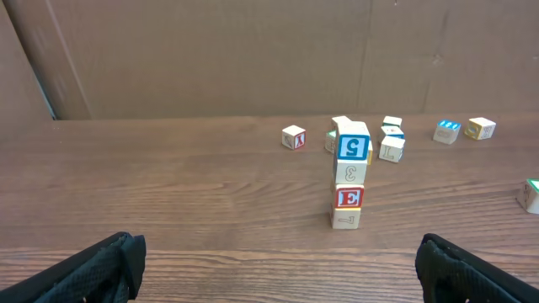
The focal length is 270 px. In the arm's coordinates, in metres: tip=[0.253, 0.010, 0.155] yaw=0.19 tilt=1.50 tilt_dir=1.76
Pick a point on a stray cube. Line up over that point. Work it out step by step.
Stray cube: at (392, 147)
Where the gripper would land: below the picture
Offset right in the picture ≈ 0.188 m
Offset up in the picture ≈ 0.309 m
Picture right, in the arm's axes = (cos(yaw), sin(yaw)) = (cos(0.19), sin(0.19)) = (0.982, 0.189)
Picture up, in the arm's axes = (-sin(yaw), cos(yaw)) = (-0.189, 0.982)
Move = offset right × picture right + offset up × picture up = 0.188 × (0.982, 0.189) + 0.309 × (-0.189, 0.982) = (0.126, 0.339) m
New position = tip + move = (0.253, 0.010) + (0.126, 0.339) = (0.379, 0.349) m
Distance to move = √(0.126² + 0.339²) = 0.362 m
Lined up before moving (within 0.02 m)? 0.362 ≥ 0.02, so no
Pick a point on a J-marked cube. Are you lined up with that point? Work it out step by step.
J-marked cube: at (292, 133)
Where the gripper would land: below the picture
Offset right in the picture ≈ 0.035 m
Offset up in the picture ≈ 0.359 m
Picture right, in the arm's axes = (cos(yaw), sin(yaw)) = (cos(0.19), sin(0.19)) = (0.982, 0.189)
Picture up, in the arm's axes = (-sin(yaw), cos(yaw)) = (-0.189, 0.982)
Move = offset right × picture right + offset up × picture up = 0.035 × (0.982, 0.189) + 0.359 × (-0.189, 0.982) = (-0.033, 0.359) m
New position = tip + move = (0.253, 0.010) + (-0.033, 0.359) = (0.220, 0.369) m
Distance to move = √((-0.033)² + 0.359²) = 0.361 m
Lined up (within 0.02 m)? 0.361 ≥ 0.02, so no
